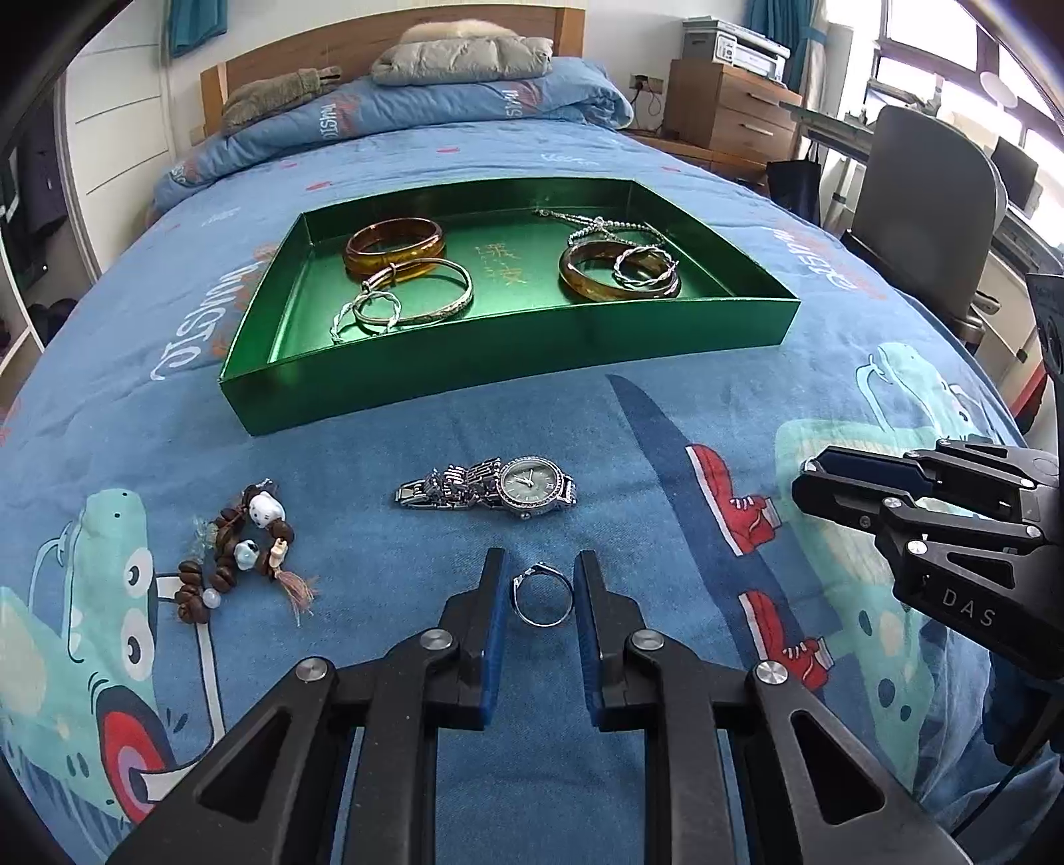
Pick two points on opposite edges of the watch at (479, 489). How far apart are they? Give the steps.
Physical size ≈ 6.7 cm
Opposite edges: (394, 495), (576, 484)
Size in pixels = √((576 - 394)² + (495 - 484)²) = 182 px
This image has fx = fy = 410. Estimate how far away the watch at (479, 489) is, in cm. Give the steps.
Distance from the camera = focal length × physical size / size in pixels = 410 × 6.7 / 182 = 15.1 cm
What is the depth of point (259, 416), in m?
0.145
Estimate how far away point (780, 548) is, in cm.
13.9
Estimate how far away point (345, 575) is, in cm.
12.6
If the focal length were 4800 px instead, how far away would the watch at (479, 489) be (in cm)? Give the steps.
Distance from the camera = focal length × physical size / size in pixels = 4800 × 6.7 / 182 = 176.7 cm
